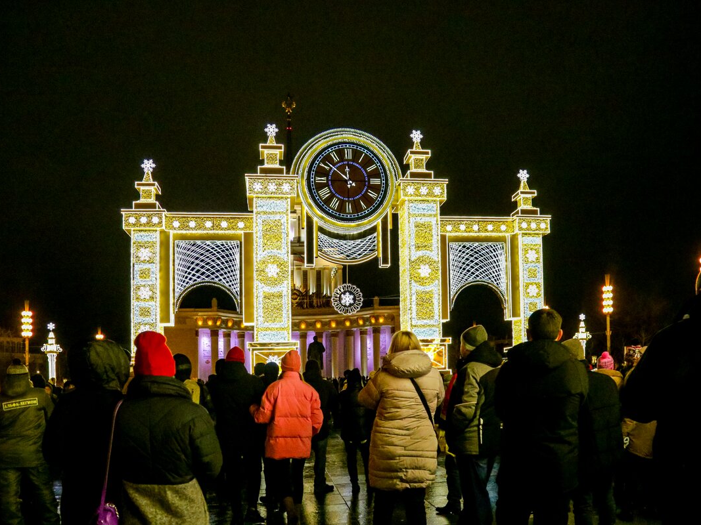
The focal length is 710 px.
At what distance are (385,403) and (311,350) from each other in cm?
744

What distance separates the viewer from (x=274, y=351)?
21274 millimetres

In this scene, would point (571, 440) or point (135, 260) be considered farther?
point (135, 260)

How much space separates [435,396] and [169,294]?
671 inches

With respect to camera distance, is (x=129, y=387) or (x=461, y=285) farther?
(x=461, y=285)

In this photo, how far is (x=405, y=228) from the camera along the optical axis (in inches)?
884

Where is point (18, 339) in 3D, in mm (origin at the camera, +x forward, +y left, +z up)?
(61416, 29146, -6781)

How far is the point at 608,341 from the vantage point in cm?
3019

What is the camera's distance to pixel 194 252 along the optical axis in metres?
22.1

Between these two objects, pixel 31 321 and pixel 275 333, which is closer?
pixel 275 333

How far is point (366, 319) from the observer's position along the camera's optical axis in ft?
135

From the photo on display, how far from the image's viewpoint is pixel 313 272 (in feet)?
156

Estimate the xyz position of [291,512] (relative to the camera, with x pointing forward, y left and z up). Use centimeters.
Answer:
(691, 58, -245)

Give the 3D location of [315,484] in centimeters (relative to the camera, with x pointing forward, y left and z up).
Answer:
(936, 47, -295)

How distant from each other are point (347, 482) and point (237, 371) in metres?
3.71

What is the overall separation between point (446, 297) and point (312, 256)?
4557 millimetres

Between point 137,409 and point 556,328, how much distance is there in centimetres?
276

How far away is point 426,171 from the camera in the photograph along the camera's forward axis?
22861 mm

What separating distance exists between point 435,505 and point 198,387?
3254mm

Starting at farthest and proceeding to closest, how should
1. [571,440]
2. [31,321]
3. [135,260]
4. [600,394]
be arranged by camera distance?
1. [31,321]
2. [135,260]
3. [600,394]
4. [571,440]

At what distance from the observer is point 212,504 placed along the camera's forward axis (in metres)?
8.84

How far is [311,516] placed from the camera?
7.90 m

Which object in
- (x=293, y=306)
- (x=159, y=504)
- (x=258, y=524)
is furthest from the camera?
(x=293, y=306)
